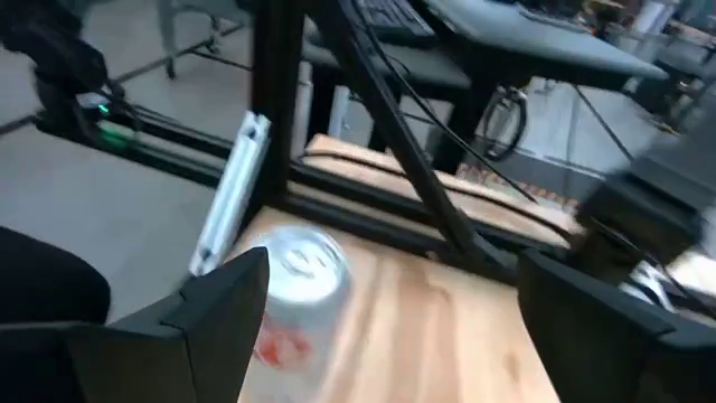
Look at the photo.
Is the silver can at <309, 280> leftwards compared to the claw? Answer yes or no.
Answer: yes
At what distance from the camera does the silver can at <309, 280> appear?
Answer: That's 0.185m.
